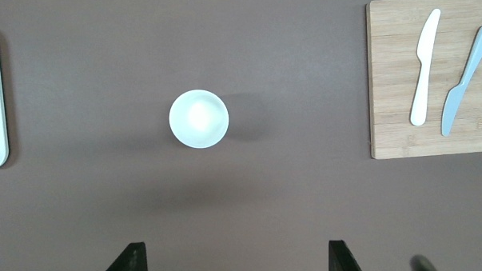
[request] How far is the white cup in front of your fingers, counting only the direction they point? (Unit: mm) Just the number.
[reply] 283
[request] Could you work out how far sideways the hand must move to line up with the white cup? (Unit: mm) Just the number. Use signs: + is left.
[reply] 71
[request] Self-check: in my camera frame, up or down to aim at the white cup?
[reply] up
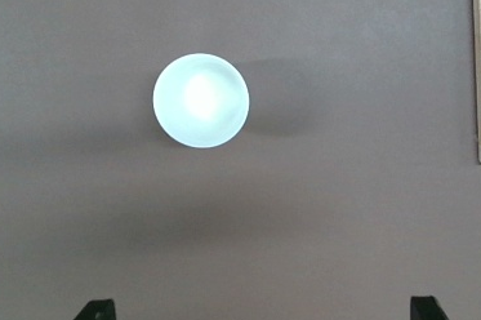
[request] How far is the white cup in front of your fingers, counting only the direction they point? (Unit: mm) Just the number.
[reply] 283
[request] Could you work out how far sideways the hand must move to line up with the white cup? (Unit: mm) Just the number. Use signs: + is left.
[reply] 71
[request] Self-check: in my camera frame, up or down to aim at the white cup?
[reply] up
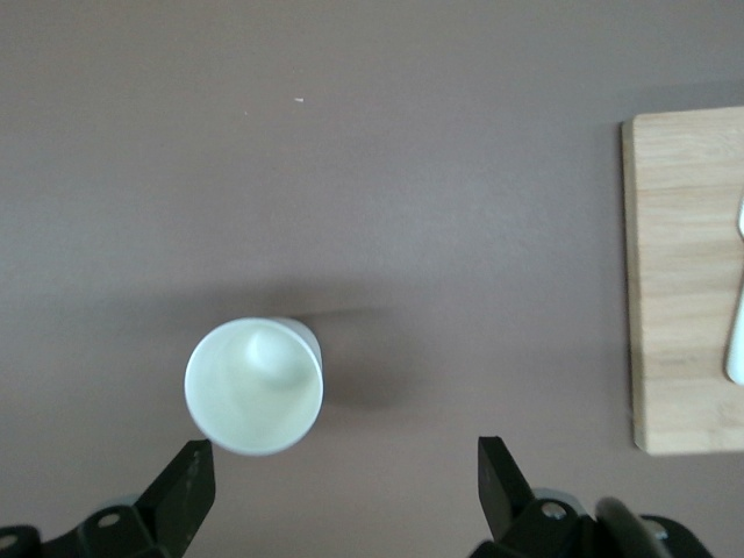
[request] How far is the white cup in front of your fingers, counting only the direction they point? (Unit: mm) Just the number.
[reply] 153
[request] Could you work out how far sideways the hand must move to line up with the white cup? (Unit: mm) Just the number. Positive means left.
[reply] 73
